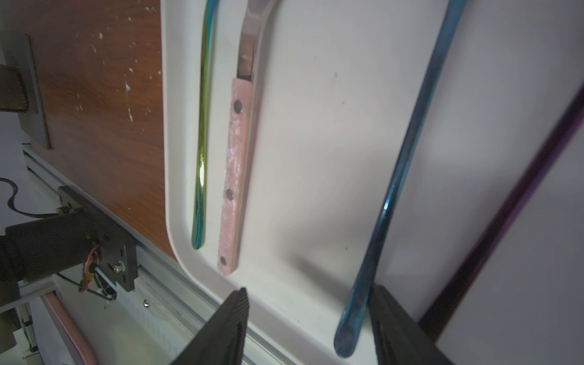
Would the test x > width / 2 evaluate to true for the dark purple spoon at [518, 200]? Yes.
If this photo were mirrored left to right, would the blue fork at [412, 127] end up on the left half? Yes.
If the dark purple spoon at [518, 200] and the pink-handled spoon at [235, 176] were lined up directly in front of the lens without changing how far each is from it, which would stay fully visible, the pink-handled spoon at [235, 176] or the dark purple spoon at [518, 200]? The dark purple spoon.
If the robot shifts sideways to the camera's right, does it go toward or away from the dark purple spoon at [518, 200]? Toward.
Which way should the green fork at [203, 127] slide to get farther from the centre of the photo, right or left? Left.
